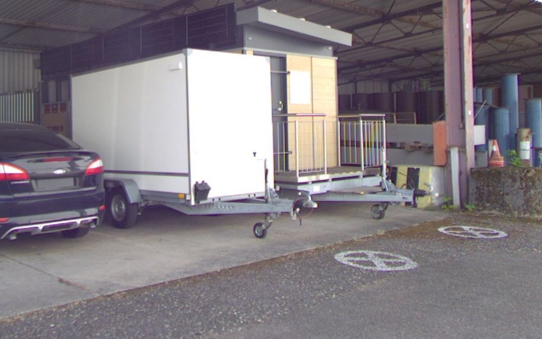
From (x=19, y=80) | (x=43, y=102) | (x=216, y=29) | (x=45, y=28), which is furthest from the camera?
(x=19, y=80)

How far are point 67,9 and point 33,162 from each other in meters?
10.8

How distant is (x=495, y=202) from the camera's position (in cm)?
1011

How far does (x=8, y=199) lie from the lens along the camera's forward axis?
5.77 meters

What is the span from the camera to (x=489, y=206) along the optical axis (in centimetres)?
1014

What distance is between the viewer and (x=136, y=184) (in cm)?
811

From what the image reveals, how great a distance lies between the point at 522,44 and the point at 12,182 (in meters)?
29.3

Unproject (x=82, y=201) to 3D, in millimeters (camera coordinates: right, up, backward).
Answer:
(-2129, -362, -6425)

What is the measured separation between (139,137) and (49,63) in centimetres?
682

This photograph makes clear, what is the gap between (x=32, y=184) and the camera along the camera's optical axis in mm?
5958

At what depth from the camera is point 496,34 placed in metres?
25.5

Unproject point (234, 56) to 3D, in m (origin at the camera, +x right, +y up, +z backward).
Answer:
(-0.50, 1.47, -7.92)

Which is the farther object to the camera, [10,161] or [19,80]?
[19,80]

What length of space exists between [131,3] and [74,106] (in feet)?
23.1

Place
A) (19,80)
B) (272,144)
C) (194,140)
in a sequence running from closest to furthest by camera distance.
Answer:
(194,140), (272,144), (19,80)

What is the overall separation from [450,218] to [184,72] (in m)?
4.63

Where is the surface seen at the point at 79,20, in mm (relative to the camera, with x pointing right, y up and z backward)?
(-5723, 4284, -16585)

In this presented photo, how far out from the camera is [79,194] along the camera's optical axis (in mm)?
6399

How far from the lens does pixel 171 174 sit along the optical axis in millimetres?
7647

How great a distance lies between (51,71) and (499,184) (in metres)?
10.2

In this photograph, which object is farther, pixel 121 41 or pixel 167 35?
pixel 121 41

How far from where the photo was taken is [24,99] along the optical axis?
1600cm

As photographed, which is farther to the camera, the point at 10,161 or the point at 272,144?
the point at 272,144
